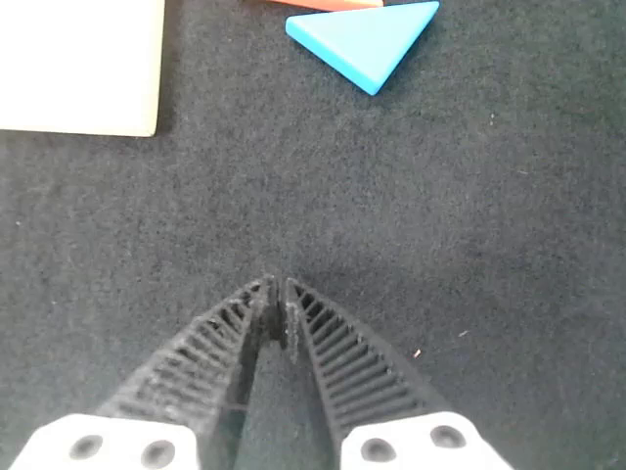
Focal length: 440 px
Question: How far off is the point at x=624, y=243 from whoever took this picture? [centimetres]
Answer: 14.5 centimetres

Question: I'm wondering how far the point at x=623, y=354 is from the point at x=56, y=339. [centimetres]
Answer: 18.4 centimetres

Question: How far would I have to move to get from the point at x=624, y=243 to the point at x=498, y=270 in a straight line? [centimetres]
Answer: 4.1 centimetres

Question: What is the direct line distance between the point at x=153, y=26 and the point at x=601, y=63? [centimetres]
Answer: 14.5 centimetres

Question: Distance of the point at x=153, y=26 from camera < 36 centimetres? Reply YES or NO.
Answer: YES

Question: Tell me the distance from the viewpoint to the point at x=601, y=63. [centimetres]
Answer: 14.3 centimetres

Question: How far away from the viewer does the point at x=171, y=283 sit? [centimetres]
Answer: 14.6 centimetres

